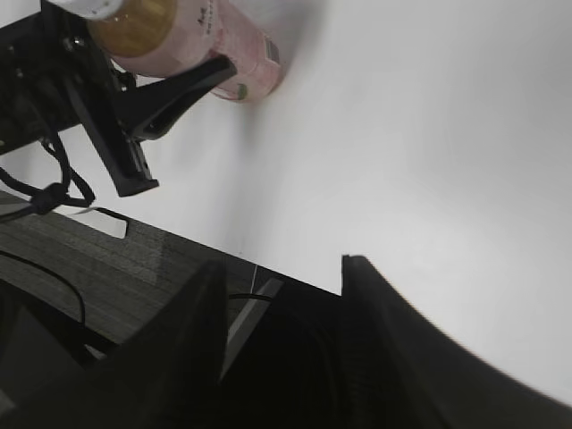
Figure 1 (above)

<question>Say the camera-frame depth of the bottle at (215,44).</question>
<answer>10.2 in, roughly.</answer>
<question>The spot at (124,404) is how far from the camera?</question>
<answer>Close to 2.4 in.</answer>
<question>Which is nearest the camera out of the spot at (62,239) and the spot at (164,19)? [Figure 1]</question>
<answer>The spot at (164,19) is in front.</answer>
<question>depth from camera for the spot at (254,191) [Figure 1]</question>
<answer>Depth: 15.7 in.</answer>
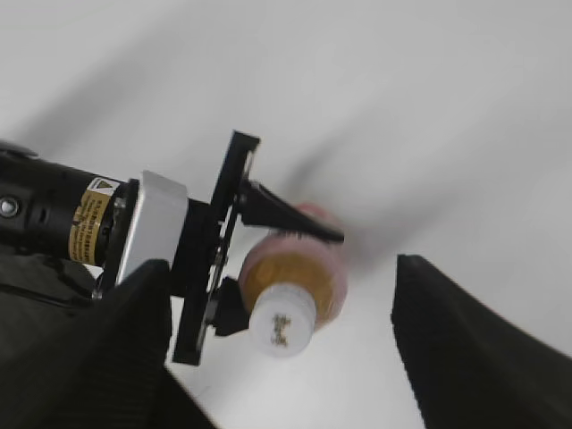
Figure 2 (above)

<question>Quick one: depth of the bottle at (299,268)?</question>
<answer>Roughly 10.2 in.</answer>
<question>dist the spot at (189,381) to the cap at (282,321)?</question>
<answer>~10.2 in</answer>
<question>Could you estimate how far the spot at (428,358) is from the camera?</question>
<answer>About 3.9 in from the camera.</answer>
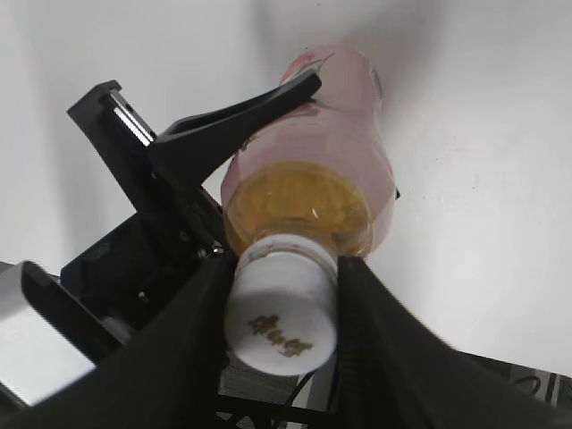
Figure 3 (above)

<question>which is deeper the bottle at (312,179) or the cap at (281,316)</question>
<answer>The bottle is further away.</answer>
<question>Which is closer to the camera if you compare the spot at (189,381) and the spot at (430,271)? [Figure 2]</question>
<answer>The spot at (430,271), by the look of it.</answer>
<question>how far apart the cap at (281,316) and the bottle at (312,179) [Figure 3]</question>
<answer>roughly 2.3 in</answer>
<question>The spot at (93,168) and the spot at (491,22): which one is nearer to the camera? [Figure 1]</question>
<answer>Going with the spot at (491,22).</answer>
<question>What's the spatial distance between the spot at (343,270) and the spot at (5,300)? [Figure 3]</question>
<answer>~4.0 in</answer>
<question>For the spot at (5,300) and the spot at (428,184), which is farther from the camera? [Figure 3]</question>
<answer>The spot at (428,184) lies farther out.</answer>
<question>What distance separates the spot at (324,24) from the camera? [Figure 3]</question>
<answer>Maybe 11.6 in.</answer>
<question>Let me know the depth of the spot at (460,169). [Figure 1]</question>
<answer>The spot at (460,169) sits about 12.6 in away.</answer>
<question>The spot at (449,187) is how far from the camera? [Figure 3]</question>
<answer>11.8 in.</answer>
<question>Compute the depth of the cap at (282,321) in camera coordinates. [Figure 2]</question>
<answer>I'd estimate 8.4 in.</answer>
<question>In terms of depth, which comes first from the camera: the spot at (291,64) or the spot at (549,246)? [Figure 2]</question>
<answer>Looks like the spot at (549,246).</answer>
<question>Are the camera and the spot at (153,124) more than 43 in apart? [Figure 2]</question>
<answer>no</answer>
